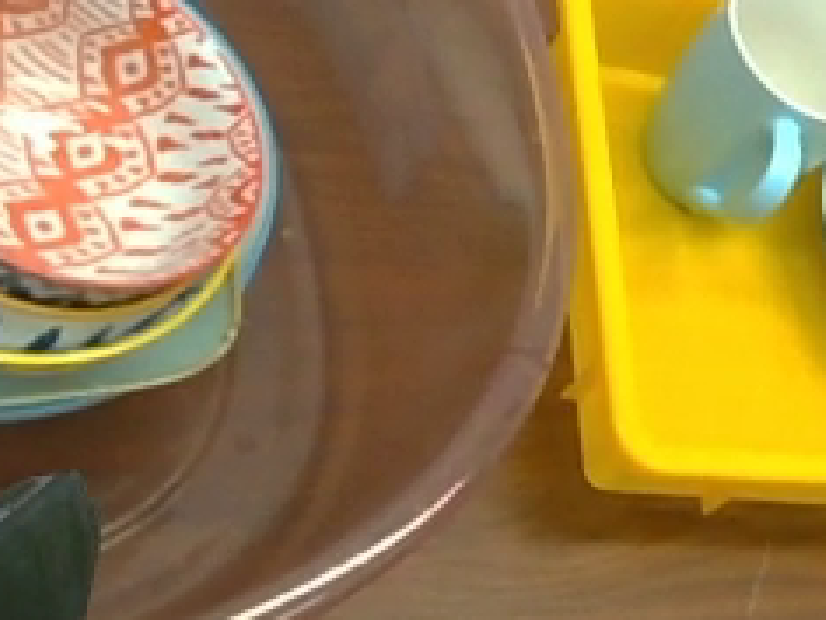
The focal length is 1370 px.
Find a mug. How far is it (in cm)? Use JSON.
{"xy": [789, 64], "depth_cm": 58.8}
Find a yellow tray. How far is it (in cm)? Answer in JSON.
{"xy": [733, 380], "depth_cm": 61.0}
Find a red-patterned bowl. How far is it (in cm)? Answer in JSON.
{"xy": [40, 99], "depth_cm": 41.6}
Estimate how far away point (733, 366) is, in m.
0.614
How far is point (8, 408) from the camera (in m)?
0.401
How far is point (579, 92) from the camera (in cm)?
57.5
